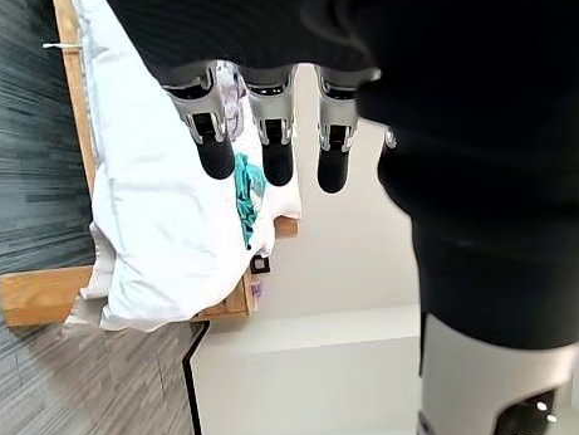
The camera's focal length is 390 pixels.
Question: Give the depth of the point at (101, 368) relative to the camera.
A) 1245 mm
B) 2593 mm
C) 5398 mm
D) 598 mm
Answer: A

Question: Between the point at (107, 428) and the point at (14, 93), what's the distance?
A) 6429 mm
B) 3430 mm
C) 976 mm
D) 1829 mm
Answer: C

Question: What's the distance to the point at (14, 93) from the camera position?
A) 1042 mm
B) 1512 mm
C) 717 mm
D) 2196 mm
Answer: A

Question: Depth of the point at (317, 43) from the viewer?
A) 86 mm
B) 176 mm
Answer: A

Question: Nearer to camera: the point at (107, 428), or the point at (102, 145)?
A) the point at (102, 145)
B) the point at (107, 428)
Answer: A

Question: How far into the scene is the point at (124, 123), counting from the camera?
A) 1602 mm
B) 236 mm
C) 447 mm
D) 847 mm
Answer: D

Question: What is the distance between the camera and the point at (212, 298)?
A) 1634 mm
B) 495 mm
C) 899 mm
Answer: C

